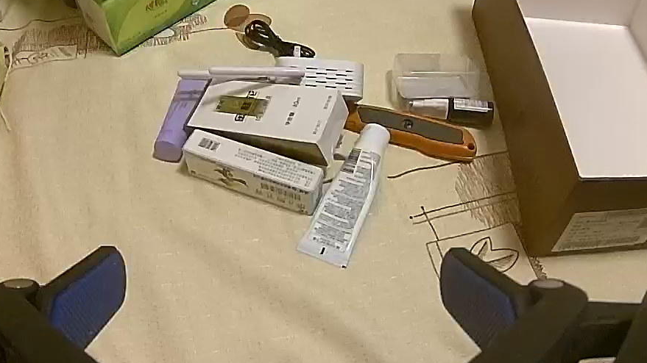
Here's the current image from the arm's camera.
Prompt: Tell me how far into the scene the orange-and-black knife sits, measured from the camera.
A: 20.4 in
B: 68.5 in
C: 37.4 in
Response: A: 20.4 in

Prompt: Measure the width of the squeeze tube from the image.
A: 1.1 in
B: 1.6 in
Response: B: 1.6 in

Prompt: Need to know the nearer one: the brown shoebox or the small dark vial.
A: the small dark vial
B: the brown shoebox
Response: B: the brown shoebox

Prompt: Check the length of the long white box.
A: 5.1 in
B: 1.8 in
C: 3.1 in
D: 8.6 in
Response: A: 5.1 in

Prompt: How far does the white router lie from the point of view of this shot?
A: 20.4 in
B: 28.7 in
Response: A: 20.4 in

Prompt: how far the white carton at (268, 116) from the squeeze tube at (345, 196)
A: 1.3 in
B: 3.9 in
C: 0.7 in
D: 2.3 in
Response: B: 3.9 in

